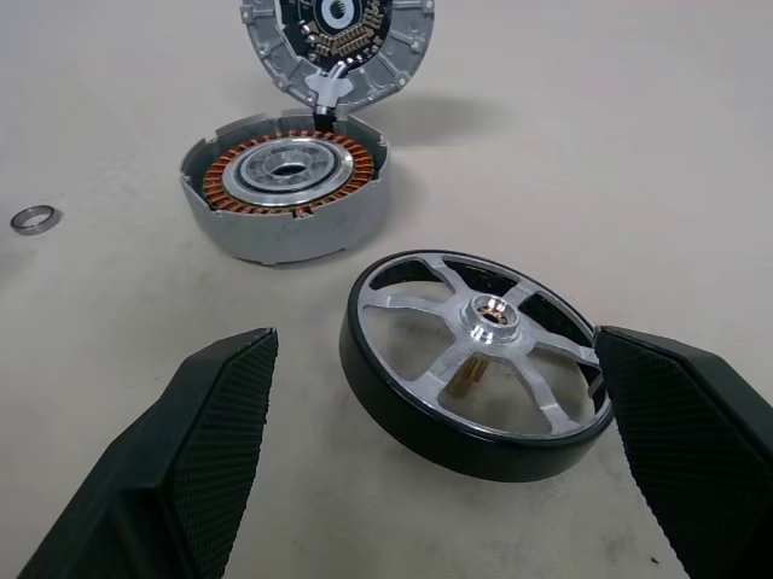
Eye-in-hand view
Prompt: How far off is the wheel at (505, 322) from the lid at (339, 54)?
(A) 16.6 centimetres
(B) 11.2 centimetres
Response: A

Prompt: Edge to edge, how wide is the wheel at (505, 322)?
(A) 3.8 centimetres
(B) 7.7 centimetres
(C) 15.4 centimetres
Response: B

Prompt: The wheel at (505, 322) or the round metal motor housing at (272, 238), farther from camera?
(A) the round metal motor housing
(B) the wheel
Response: A

